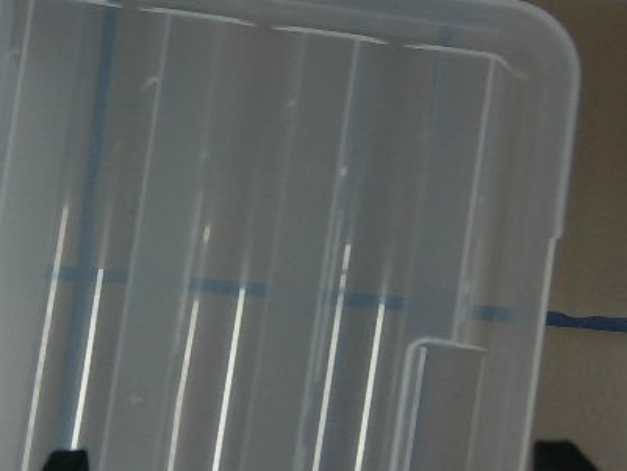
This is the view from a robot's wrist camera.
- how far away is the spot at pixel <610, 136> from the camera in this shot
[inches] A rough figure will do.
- 22 in
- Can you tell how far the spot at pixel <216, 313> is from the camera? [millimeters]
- 511 mm
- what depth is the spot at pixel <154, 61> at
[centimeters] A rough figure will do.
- 50 cm
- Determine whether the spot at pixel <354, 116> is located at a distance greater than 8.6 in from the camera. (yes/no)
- yes
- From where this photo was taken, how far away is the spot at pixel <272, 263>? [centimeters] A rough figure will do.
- 52 cm
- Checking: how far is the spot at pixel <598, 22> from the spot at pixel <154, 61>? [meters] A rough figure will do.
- 0.32 m
